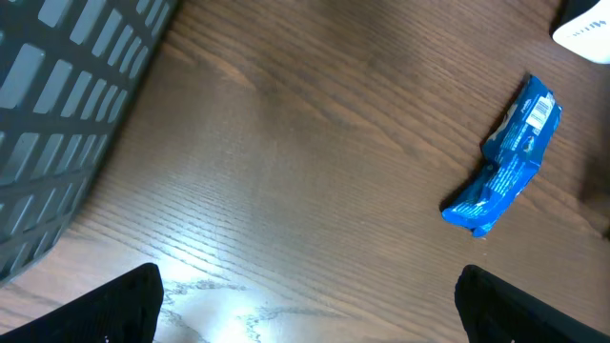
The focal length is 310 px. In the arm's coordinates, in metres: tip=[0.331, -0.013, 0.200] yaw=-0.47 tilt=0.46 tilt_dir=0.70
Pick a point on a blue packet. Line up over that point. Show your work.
Blue packet: at (513, 148)
Spot straight below the gripper: (264, 200)
Error right in the image ≈ 0.238 m
Error up in the image ≈ 0.052 m
Image right, in the arm's axes = (cos(yaw), sin(yaw)) = (cos(-0.47), sin(-0.47)) = (0.892, -0.453)
Image up, in the arm's axes = (-sin(yaw), cos(yaw)) = (0.453, 0.892)
Move = error right * image right + error up * image up = 0.238 * (0.892, -0.453) + 0.052 * (0.453, 0.892) = (0.236, -0.061) m
New position = tip + move = (0.331, -0.013) + (0.236, -0.061) = (0.567, -0.074) m
Distance to move = sqrt(0.236^2 + (-0.061)^2) = 0.244 m
Already lined up (within 0.02 m)? 0.244 >= 0.02, so no
